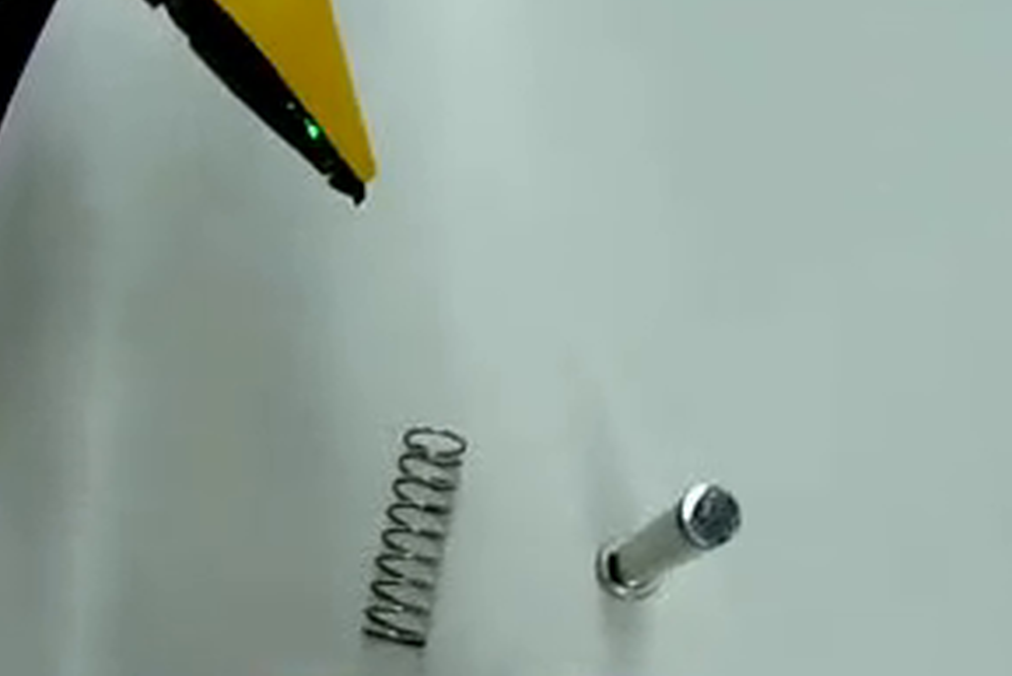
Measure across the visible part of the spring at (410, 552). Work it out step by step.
Real size ~ 5.4 cm
Edge pixels: (392, 642), (436, 429)
Size in pixels = sqrt((436 - 392)**2 + (642 - 429)**2) = 217 px
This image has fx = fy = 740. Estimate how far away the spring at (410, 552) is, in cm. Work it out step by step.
Depth = focal length * real size / size in pixels = 740 * 5.4 / 217 = 18.4 cm
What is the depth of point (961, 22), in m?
0.295
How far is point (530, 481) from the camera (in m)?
0.184
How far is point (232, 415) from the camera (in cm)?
18.8
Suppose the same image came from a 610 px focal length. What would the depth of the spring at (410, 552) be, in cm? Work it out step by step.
Depth = focal length * real size / size in pixels = 610 * 5.4 / 217 = 15.2 cm
